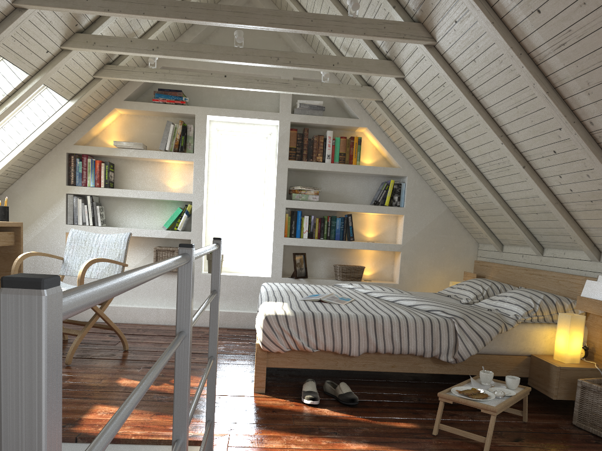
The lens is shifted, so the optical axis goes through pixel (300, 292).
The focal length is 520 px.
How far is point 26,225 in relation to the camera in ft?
14.1

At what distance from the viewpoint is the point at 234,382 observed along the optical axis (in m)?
2.90

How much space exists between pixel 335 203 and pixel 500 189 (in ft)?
4.86

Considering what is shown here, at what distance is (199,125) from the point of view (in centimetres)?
430

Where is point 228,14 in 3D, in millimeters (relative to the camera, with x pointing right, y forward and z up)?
(-359, 2580, 1387)

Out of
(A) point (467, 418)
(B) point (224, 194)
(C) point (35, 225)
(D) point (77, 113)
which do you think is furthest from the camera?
(B) point (224, 194)

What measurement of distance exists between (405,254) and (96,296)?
4.23 meters

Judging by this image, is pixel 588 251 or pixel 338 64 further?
pixel 338 64

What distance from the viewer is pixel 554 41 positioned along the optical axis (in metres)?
1.99

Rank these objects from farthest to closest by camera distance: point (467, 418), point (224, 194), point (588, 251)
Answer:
point (224, 194)
point (588, 251)
point (467, 418)

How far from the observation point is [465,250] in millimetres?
4595

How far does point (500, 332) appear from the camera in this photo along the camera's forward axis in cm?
268

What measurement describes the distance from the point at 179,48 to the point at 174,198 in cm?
143

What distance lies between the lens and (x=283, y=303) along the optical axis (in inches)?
115

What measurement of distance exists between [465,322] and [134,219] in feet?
10.1

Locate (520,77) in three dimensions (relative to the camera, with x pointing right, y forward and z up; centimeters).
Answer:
(99, 233, 97)

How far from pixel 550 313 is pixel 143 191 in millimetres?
3221

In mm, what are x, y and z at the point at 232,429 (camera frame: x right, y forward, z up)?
(-295, 2230, -591)

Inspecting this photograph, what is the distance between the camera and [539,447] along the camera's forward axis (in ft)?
7.33

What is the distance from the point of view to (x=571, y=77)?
2061mm

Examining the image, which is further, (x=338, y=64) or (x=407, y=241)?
(x=407, y=241)

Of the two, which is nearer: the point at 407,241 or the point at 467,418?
the point at 467,418

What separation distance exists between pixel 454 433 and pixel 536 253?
6.13 feet
